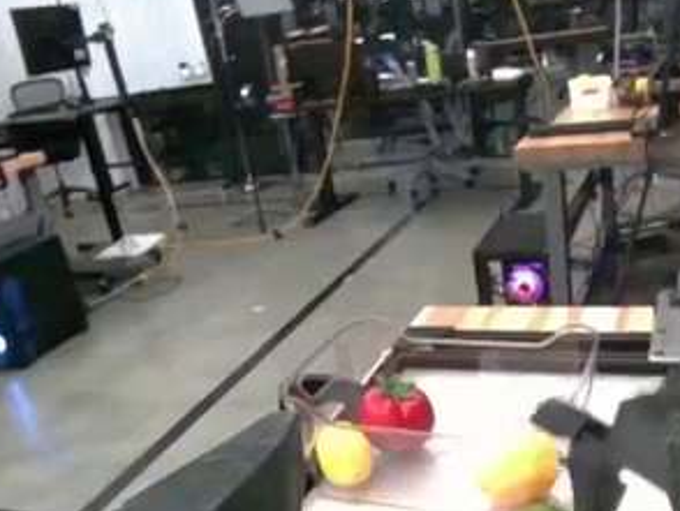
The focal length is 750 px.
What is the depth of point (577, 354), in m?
0.827
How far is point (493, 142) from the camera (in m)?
4.757
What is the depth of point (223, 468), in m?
0.085
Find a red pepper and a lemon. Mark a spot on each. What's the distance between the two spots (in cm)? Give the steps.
Red pepper: at (394, 403), depth ≈ 69.2 cm
Lemon: at (343, 447), depth ≈ 65.8 cm
Gap across the image ≈ 5.6 cm
Depth gap = 69.2 - 65.8 = 3.4 cm
Straight-line distance = √(gap across the image² + depth gap²) = √(5.6² + 3.4²) = 6.6 cm
